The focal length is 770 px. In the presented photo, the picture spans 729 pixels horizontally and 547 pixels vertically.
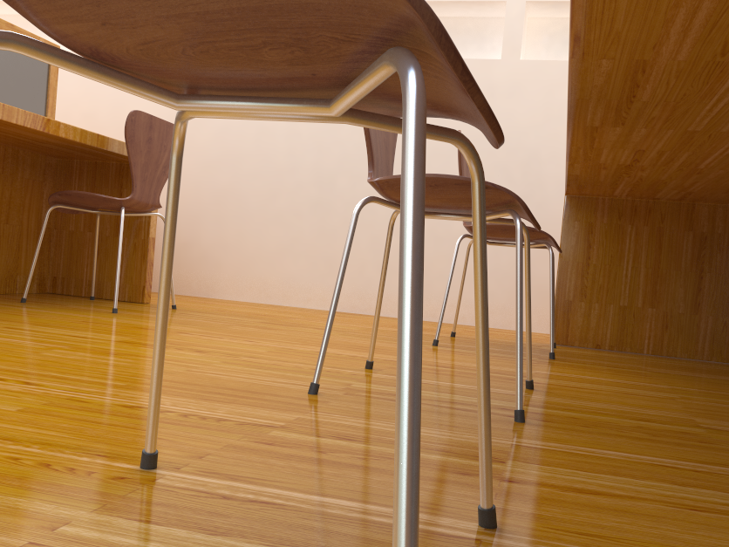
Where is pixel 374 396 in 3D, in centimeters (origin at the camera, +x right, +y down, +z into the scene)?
(2, 22, 139)

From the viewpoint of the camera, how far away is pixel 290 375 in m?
1.55

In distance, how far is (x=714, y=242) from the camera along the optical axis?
2.74 metres

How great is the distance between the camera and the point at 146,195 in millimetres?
2768

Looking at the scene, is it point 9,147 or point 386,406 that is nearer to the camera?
point 386,406

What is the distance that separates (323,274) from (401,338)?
11.0 feet

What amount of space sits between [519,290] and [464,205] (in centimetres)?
20

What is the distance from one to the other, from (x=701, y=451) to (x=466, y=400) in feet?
1.38

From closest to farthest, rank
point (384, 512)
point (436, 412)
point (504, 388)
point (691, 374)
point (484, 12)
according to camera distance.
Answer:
point (384, 512), point (436, 412), point (504, 388), point (691, 374), point (484, 12)

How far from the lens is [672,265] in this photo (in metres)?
2.77

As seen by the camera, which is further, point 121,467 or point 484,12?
point 484,12

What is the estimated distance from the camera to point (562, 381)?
6.03ft

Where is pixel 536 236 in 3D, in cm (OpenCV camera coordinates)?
(54, -11, 243)

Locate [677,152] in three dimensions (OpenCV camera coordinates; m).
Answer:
(0.72, -0.28, 1.80)

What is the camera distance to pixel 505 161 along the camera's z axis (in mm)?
3498

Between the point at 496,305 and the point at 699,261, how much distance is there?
97 centimetres

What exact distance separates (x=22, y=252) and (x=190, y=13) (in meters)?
2.89

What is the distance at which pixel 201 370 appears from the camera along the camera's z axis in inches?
59.7

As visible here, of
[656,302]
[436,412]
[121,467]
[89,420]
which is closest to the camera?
[121,467]

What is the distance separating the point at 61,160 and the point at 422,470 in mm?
2724

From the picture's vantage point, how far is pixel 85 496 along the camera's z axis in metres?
0.71

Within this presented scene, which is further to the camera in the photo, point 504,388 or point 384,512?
point 504,388

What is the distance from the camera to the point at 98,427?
3.21ft
